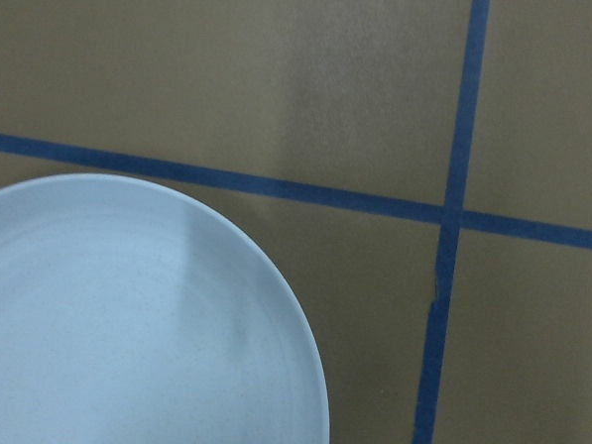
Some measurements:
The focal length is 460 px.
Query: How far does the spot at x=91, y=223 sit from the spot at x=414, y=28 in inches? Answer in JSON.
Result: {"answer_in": 8}
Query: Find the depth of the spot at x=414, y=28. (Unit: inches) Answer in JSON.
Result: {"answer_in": 10}
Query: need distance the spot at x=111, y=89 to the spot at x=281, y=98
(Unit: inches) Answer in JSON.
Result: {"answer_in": 4}
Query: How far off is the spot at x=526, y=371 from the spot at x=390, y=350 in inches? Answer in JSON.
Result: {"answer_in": 3}
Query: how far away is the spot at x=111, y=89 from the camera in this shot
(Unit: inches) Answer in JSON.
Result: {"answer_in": 10}
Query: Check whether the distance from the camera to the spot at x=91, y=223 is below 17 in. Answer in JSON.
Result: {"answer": true}
